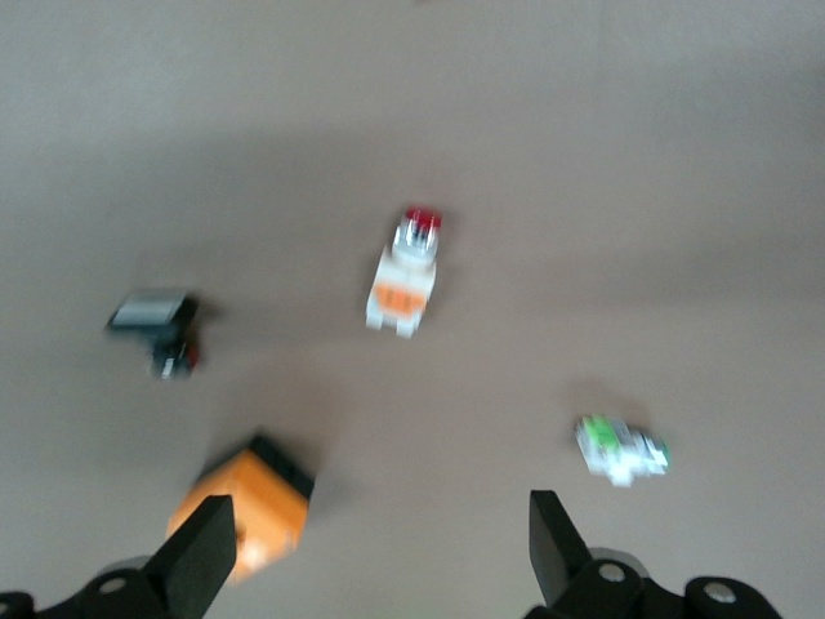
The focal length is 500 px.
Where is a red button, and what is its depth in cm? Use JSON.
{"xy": [424, 219], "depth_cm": 31.3}
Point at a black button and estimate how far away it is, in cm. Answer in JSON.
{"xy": [157, 328], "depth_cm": 33.1}
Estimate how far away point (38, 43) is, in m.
0.289
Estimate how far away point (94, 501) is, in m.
0.454
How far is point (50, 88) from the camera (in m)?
0.299
